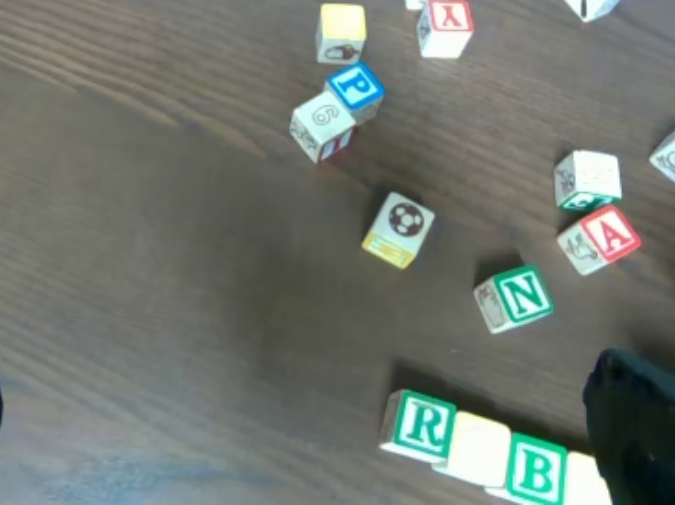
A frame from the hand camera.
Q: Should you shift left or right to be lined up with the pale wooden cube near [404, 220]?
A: Right.
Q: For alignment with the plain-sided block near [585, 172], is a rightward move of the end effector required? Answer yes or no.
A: Yes.
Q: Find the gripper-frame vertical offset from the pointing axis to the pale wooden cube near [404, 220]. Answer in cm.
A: 10.9 cm down.
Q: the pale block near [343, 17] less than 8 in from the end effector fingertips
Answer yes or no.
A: No.
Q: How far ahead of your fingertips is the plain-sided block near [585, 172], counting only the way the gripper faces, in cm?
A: Roughly 27.4 cm.
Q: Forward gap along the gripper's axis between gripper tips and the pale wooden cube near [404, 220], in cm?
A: Roughly 23.7 cm.
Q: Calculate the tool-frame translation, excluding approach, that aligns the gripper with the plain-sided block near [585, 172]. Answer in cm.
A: 19.0 cm right, 9.5 cm down.
